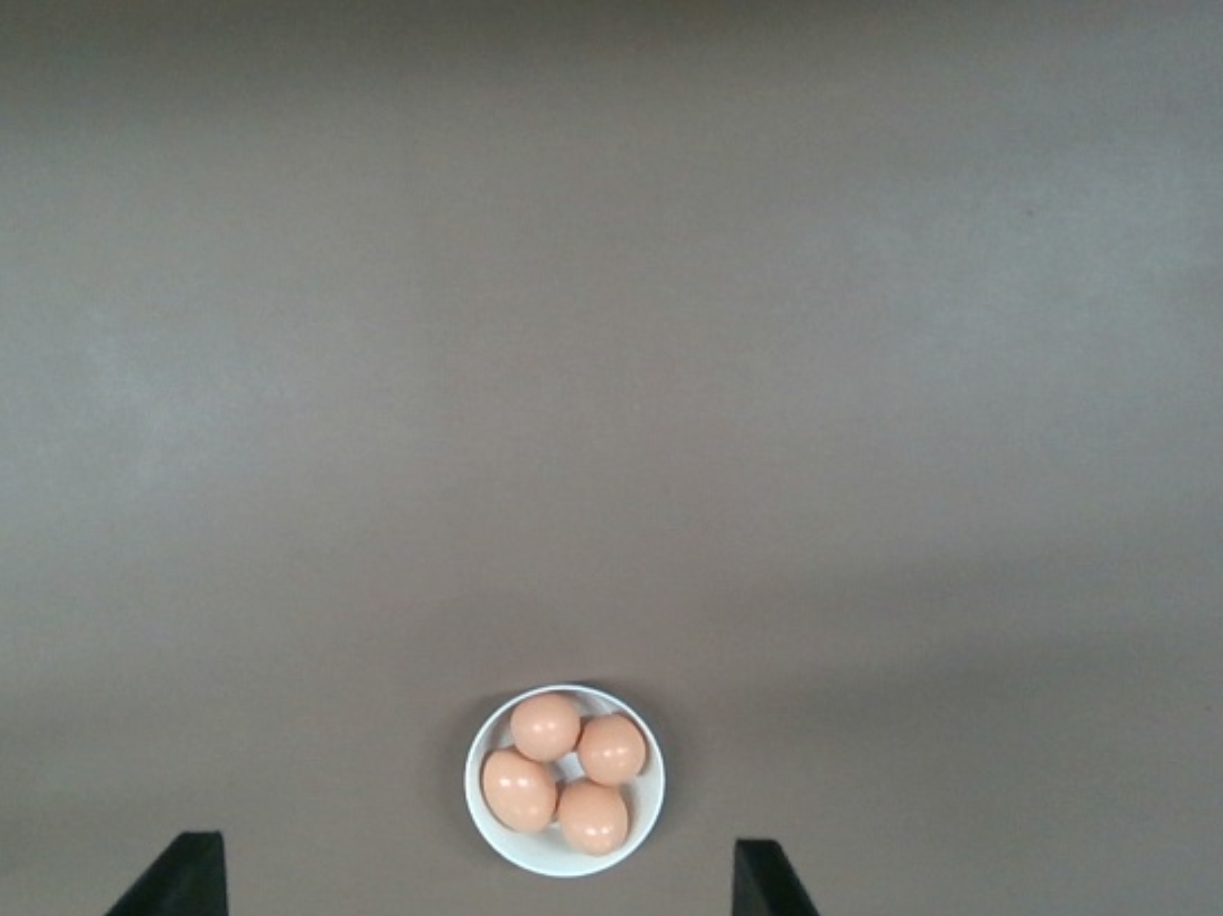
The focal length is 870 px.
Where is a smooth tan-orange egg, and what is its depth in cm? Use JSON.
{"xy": [545, 722], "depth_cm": 50.7}
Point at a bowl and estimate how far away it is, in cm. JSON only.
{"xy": [540, 852], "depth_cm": 53.5}
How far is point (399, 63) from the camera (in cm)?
52.0
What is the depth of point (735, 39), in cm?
51.8
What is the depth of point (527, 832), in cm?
53.2
